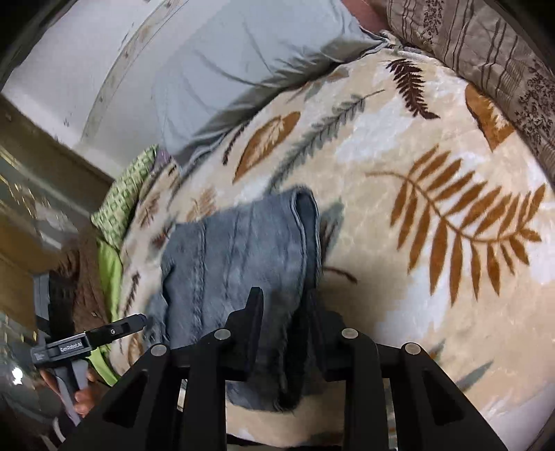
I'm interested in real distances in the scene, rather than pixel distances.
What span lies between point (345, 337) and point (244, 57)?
53.7 cm

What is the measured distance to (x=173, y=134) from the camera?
48.2 cm

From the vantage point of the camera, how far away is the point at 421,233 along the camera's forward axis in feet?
0.465

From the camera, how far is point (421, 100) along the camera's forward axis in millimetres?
190

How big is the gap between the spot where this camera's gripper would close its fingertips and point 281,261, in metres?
0.037

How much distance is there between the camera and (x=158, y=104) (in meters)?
0.484

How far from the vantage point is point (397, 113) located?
207 millimetres

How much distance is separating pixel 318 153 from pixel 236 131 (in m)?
0.299

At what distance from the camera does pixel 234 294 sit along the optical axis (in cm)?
16.9

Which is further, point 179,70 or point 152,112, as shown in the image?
point 152,112

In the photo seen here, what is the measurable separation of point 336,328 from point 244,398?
0.346 feet

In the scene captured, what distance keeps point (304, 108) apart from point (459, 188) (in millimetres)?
306

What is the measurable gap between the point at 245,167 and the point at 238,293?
259 mm

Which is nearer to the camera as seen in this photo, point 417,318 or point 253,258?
point 417,318

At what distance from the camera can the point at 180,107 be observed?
450mm

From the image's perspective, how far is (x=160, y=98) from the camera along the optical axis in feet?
1.561

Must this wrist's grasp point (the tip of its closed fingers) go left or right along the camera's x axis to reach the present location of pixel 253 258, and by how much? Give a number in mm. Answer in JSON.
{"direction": "left", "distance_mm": 24}

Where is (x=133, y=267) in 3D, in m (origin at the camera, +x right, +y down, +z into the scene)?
(-0.427, 0.087, 0.505)

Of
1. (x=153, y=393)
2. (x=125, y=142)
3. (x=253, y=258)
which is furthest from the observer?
(x=125, y=142)

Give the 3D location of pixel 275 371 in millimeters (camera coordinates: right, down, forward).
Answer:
(-4, 91, 125)

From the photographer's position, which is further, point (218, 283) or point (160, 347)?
point (218, 283)

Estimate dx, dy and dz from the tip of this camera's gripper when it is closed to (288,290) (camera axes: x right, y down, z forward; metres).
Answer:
(0.004, 0.001, 0.020)

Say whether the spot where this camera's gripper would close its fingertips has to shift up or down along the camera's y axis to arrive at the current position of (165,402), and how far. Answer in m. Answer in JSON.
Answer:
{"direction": "down", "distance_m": 0.018}

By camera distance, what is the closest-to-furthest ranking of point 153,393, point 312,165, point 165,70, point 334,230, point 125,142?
1. point 153,393
2. point 334,230
3. point 312,165
4. point 165,70
5. point 125,142

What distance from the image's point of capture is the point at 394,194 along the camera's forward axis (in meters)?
0.170

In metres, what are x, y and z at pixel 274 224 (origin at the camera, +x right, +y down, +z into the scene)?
(-0.005, -0.010, 0.175)

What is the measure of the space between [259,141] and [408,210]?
0.305 metres
